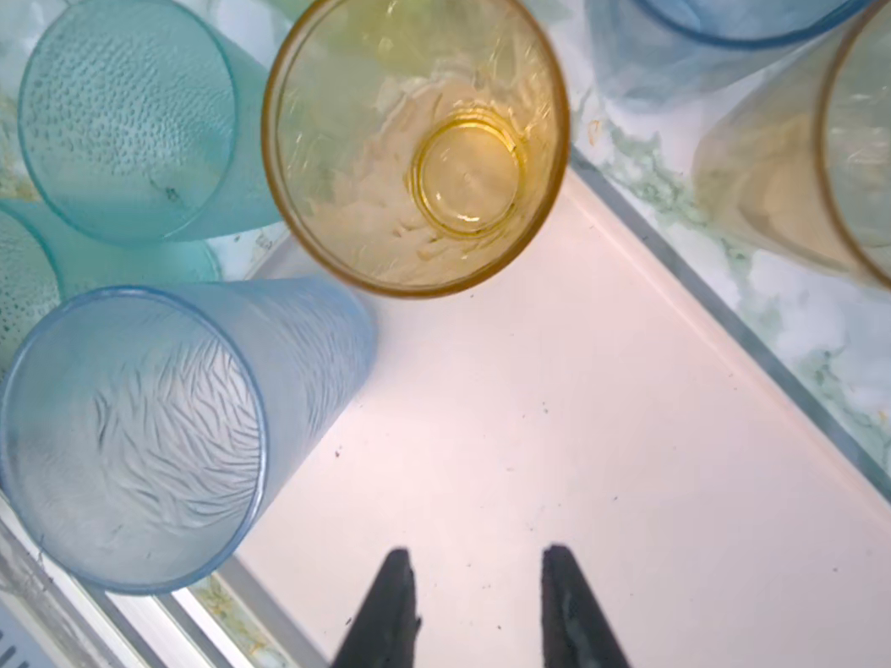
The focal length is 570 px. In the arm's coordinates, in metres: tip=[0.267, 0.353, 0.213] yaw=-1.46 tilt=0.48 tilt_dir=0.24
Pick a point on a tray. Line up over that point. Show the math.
Tray: at (561, 411)
Where the gripper would land: (487, 368)
Offset right in the image ≈ 0.038 m
Offset up in the image ≈ -0.019 m
Image right, in the arm's axes = (cos(yaw), sin(yaw)) = (cos(-1.46), sin(-1.46)) = (0.111, -0.994)
Image up, in the arm's axes = (-sin(yaw), cos(yaw)) = (0.994, 0.111)
Move = offset right * image right + offset up * image up = 0.038 * (0.111, -0.994) + (-0.019) * (0.994, 0.111) = (-0.015, -0.040) m
New position = tip + move = (0.267, 0.353) + (-0.015, -0.040) = (0.252, 0.313) m
Length of the move = sqrt((-0.015)^2 + (-0.040)^2) = 0.043 m
Lined up before moving (within 0.02 m)? 0.043 >= 0.02, so no
